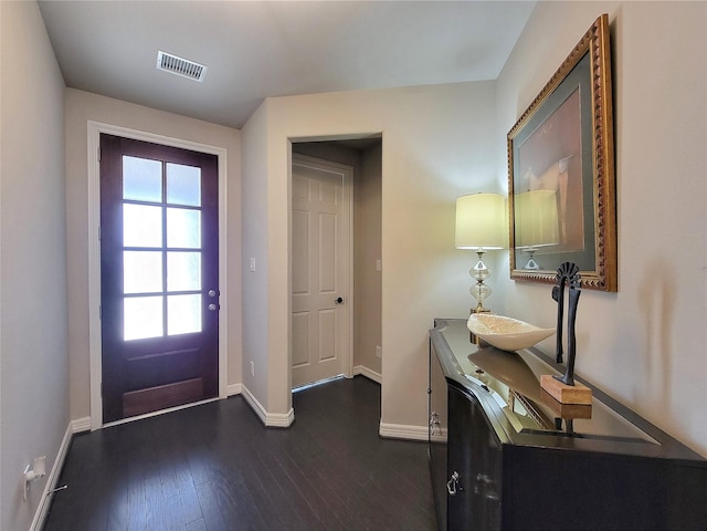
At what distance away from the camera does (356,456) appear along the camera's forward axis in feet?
6.13

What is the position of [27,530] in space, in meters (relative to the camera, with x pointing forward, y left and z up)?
(1.24, 1.39, -1.13)

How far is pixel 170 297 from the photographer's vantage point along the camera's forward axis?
2438 millimetres

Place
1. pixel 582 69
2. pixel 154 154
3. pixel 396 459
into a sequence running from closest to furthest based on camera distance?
1. pixel 582 69
2. pixel 396 459
3. pixel 154 154

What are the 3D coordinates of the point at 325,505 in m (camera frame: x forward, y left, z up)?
(1.50, 0.15, -1.23)

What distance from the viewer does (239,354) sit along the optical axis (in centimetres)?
276

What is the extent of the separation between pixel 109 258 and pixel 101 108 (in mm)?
1120

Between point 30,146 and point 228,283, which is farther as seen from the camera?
point 228,283

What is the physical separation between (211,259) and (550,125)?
102 inches

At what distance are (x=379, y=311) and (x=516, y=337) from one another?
198 cm

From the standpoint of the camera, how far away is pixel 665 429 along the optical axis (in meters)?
0.71

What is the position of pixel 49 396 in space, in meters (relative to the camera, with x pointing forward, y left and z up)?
(1.59, 1.67, -0.72)

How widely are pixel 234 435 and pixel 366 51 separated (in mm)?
2701

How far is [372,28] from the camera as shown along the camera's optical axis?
156 cm

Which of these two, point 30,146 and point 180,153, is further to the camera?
point 180,153

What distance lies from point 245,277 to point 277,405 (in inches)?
44.6

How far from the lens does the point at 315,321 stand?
3.02 metres

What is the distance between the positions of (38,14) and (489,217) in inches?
99.0

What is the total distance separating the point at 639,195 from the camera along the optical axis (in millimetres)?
810

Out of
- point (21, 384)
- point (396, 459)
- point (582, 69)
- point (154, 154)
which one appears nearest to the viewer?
point (582, 69)

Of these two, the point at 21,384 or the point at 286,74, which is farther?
the point at 286,74

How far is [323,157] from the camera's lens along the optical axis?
2.98 m

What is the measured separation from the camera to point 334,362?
10.3ft
